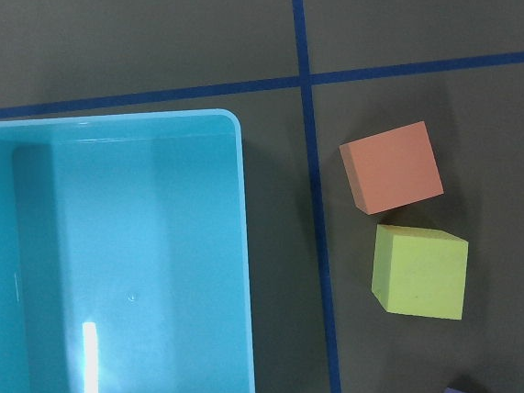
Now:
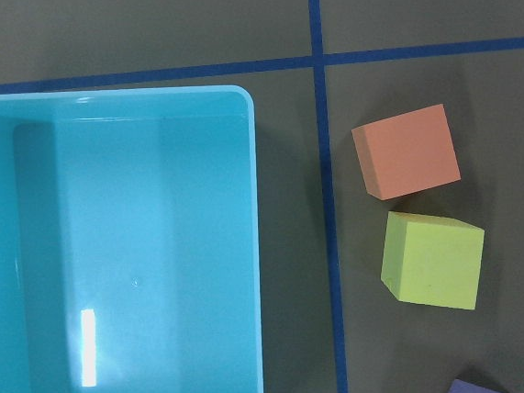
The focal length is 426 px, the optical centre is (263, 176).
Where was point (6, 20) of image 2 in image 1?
[5, 47]
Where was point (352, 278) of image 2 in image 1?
[343, 290]
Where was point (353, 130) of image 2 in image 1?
[340, 147]
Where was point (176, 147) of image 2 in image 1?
[170, 165]
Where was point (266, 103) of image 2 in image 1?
[256, 121]
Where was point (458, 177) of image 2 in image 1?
[441, 191]
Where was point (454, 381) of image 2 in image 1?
[446, 390]
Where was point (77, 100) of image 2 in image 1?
[73, 125]
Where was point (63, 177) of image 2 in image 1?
[61, 197]
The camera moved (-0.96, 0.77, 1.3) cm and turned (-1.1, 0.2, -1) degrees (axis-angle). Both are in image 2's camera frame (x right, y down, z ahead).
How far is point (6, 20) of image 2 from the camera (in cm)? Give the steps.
Same point in image 1: (5, 47)
Lens distortion: small
Without the rotation = (5, 47) rotated by (1.1, -0.2, 1) degrees = (4, 33)
Disparity in y = 33 − 20 = 13 px
Pixels from centre = 33 − 176 = -143 px
Depth = (focal length × move down − pixels from centre × move ahead) / disparity = (426 × 0.77 − (-143) × 1.3) / 13 = (328.02 − (-185.9)) / 13 = 513.92 / 13 = 39.5 cm
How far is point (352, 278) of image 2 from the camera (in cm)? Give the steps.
Same point in image 1: (343, 290)
Lens distortion: small
Without the rotation = (343, 290) rotated by (1.1, -0.2, 1) degrees = (339, 283)
Disparity in x = 339 − 352 = -13 px
Pixels from centre = 339 − 263 = 76 px
Depth = (focal length × move right − pixels from centre × move ahead) / disparity = (426 × (-0.96) − 76 × 1.3) / (-13) = (-408.96 − 98.8) / (-13) = -507.76 / (-13) = 39.1 cm
